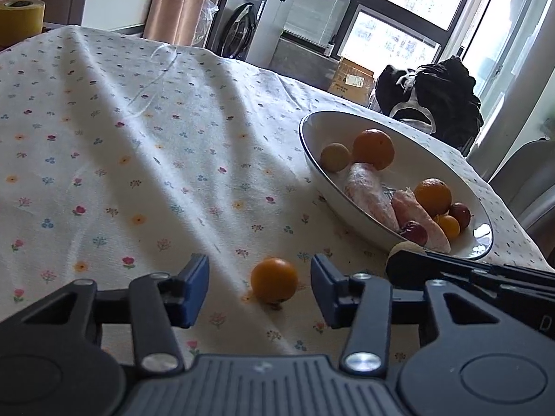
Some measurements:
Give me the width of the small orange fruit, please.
0.027 m
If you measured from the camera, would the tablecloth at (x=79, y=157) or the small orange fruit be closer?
The small orange fruit
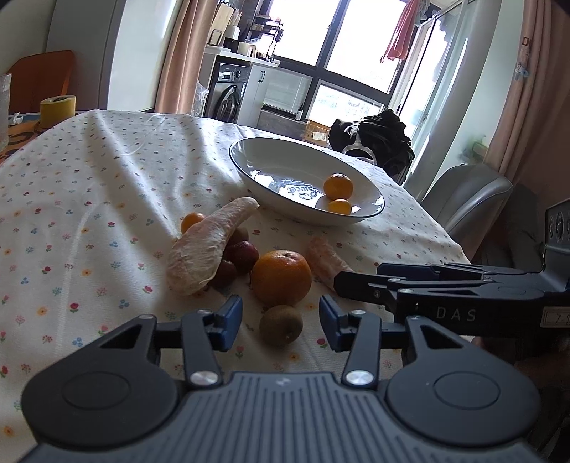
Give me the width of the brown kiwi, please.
0.029 m
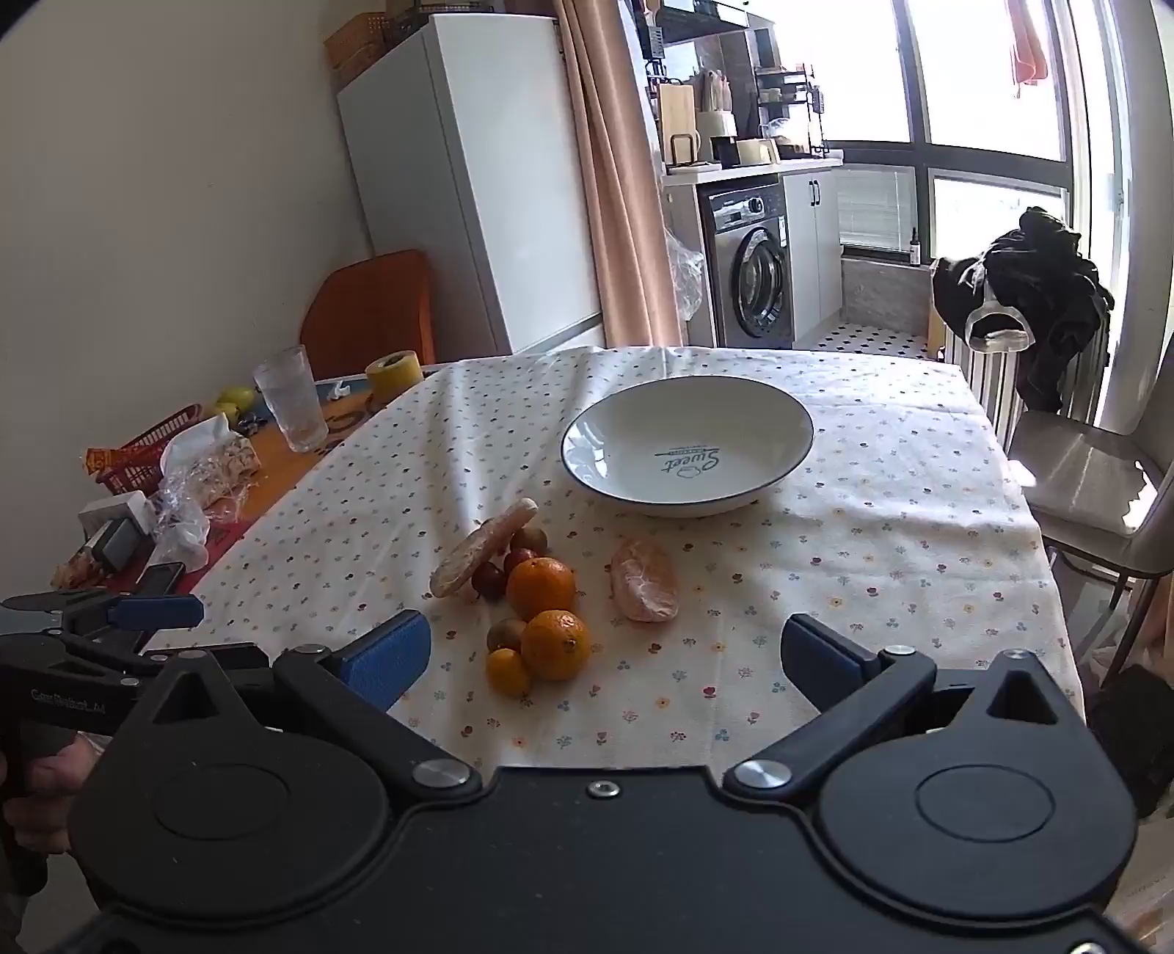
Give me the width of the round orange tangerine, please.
0.038 m
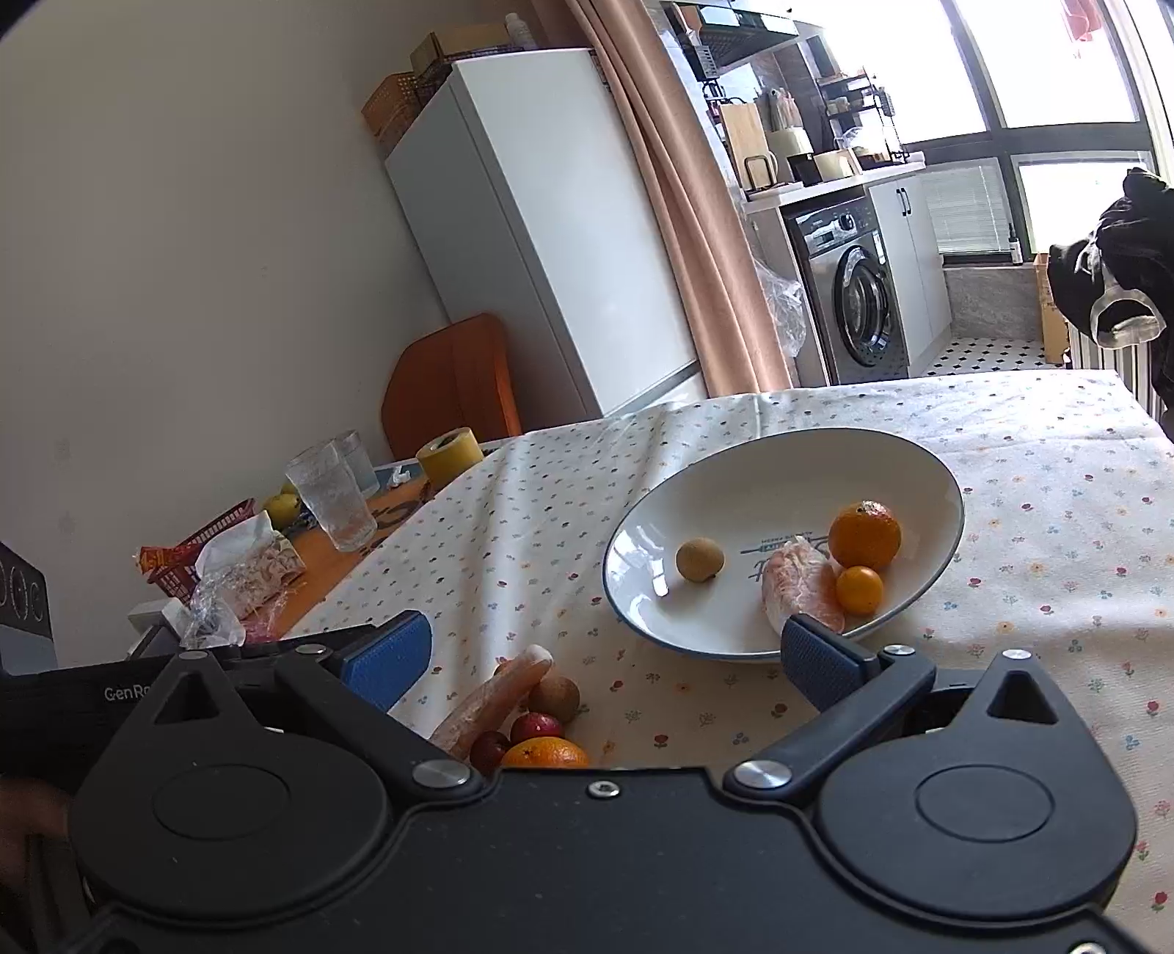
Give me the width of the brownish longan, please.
0.028 m
